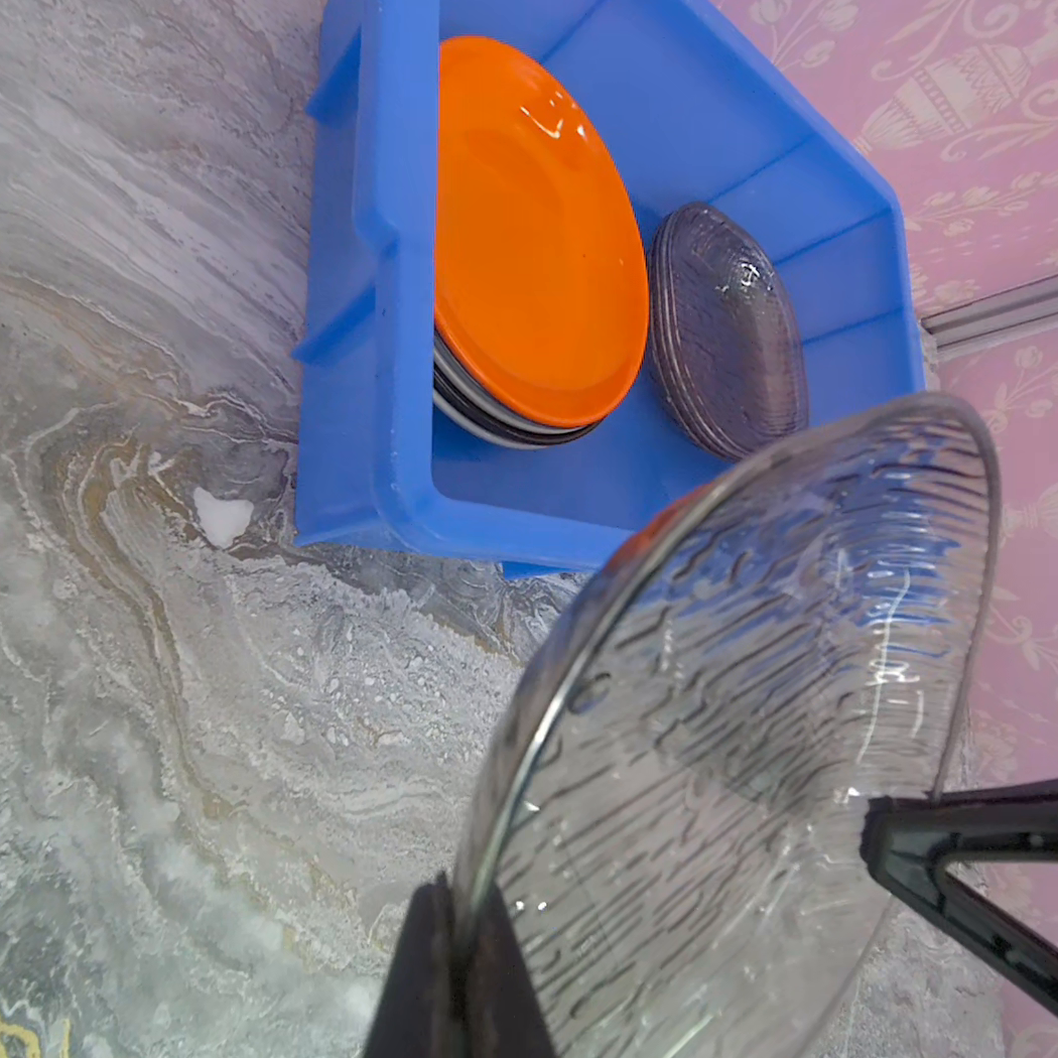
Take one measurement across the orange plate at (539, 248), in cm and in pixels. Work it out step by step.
Real span ≈ 14.9 cm
Edges: (542, 67), (542, 422)
Span in the image = 422 − 67 = 355 px
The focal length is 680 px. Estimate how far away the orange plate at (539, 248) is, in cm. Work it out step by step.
Depth = focal length × real span / span in the image = 680 × 14.9 / 355 = 28.5 cm
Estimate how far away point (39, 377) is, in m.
0.21
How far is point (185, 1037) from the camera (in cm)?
21.1
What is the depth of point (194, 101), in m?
0.25
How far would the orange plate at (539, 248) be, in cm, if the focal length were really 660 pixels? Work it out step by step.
Depth = focal length × real span / span in the image = 660 × 14.9 / 355 = 27.7 cm
